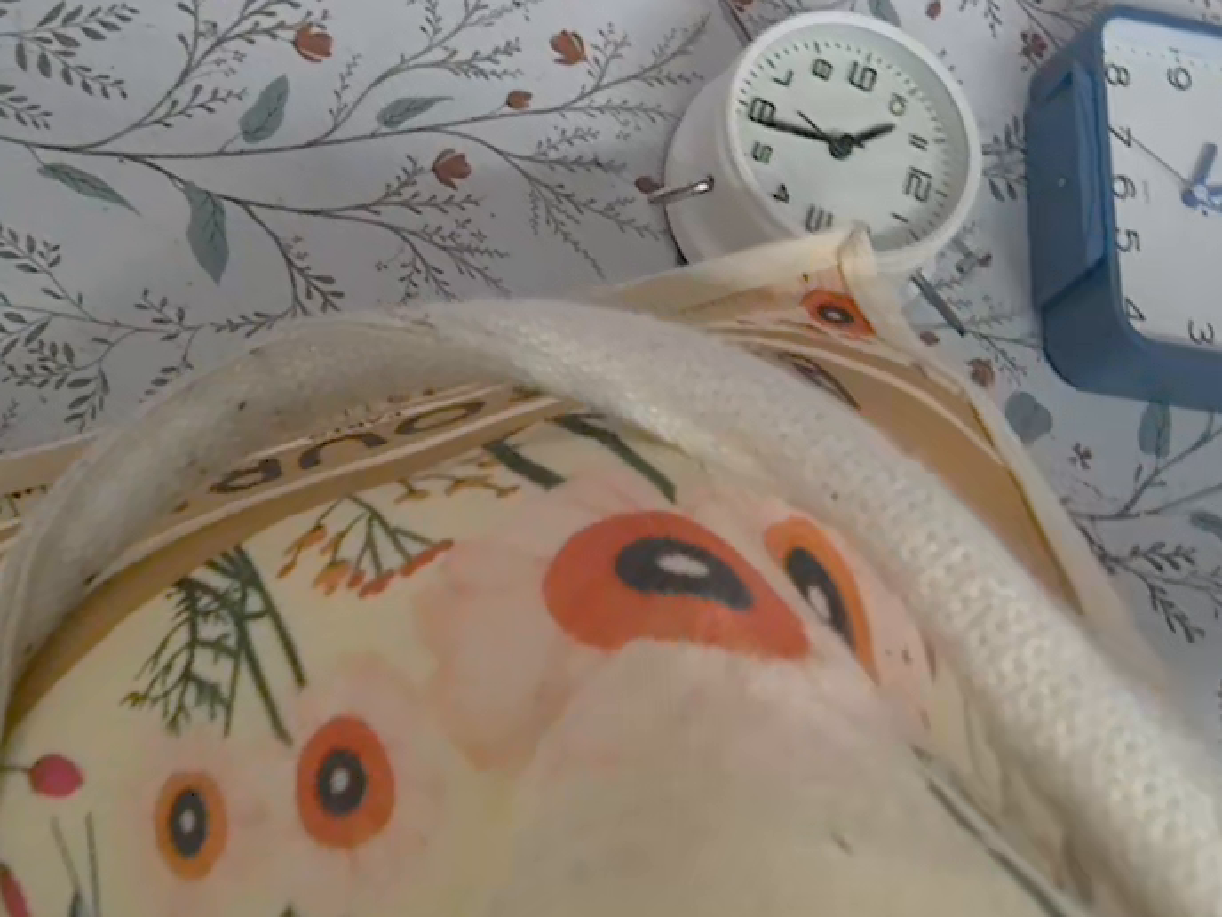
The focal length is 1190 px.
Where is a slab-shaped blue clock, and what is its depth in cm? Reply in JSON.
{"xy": [1174, 175], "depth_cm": 47.2}
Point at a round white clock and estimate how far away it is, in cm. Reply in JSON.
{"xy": [832, 130], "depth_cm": 43.9}
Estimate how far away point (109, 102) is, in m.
0.449
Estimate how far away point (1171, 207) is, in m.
0.468
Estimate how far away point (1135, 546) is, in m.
0.457
